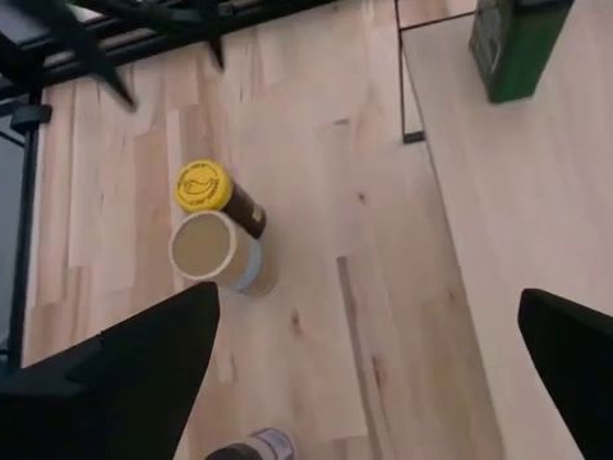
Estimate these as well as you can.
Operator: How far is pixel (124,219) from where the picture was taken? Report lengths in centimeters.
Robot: 49.7 centimeters
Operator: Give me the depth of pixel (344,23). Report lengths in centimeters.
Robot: 50.9 centimeters
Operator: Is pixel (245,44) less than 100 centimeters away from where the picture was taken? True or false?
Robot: true
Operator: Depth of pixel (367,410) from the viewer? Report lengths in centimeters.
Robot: 36.9 centimeters
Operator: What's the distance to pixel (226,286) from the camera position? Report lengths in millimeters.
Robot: 355 millimeters
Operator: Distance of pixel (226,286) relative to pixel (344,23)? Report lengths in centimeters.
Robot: 35.8 centimeters
